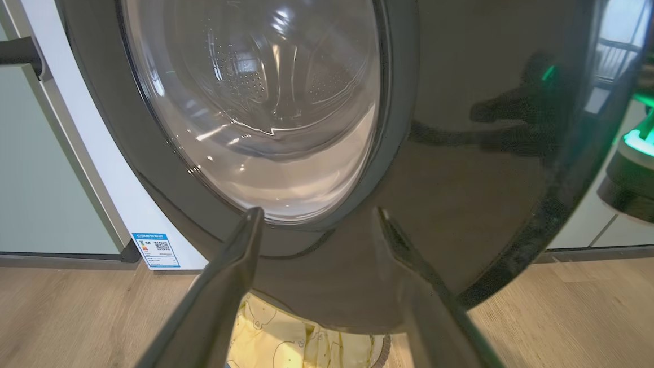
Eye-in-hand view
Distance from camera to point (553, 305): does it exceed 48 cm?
yes
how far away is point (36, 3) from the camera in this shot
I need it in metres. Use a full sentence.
The range from the camera to point (36, 3) is 0.282 m.
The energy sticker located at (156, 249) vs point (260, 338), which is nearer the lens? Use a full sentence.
Of the energy sticker located at (156, 249) and point (260, 338), the lower depth value goes to point (260, 338).
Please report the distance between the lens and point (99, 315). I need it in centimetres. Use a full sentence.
The estimated depth of point (99, 315) from the camera is 55.1 cm.
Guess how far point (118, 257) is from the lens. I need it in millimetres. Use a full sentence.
From the viewpoint of this photo, point (118, 257) is 611 mm away.
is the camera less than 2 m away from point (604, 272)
yes
